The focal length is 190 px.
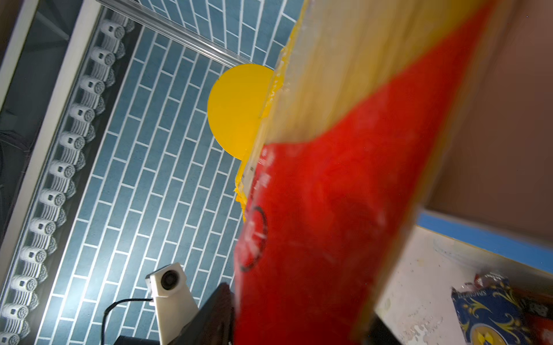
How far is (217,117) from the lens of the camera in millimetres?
418

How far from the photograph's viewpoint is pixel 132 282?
0.60m

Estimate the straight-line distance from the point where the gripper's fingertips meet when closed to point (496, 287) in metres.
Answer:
0.36

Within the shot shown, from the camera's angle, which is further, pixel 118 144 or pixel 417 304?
pixel 118 144

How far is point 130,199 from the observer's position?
0.59m

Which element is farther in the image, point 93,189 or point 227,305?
point 93,189

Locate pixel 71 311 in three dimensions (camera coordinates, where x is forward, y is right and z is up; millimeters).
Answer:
(570, -615, -359)

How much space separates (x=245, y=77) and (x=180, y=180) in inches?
14.87

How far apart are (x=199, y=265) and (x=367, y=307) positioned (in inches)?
27.51

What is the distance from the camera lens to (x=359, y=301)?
6.6 cm

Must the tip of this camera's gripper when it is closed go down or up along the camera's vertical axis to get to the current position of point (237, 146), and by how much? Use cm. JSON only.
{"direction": "up", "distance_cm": 11.9}

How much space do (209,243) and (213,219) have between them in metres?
0.08

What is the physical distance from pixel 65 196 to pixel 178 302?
0.58 metres

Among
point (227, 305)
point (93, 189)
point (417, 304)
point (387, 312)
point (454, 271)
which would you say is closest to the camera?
point (227, 305)

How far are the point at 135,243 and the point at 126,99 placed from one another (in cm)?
40.6

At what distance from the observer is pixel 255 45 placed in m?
0.54

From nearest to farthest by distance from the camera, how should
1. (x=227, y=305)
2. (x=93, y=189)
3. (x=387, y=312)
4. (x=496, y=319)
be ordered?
(x=227, y=305)
(x=496, y=319)
(x=387, y=312)
(x=93, y=189)

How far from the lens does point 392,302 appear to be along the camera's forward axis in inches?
18.66

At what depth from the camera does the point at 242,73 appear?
421 mm

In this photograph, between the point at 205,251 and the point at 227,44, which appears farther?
the point at 205,251

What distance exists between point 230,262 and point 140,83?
1.965 ft

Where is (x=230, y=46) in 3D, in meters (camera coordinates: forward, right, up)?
(0.585, -0.151, 0.374)

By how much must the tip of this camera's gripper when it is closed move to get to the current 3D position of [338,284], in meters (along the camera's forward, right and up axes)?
(-0.027, 0.021, 0.017)

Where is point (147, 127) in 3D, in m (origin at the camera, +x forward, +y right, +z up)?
(0.589, -0.403, 0.147)

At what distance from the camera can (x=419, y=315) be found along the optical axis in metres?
0.41

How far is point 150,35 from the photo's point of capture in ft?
1.90

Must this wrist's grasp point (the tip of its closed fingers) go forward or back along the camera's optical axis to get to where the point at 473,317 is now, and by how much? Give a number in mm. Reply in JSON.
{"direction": "forward", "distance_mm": 182}
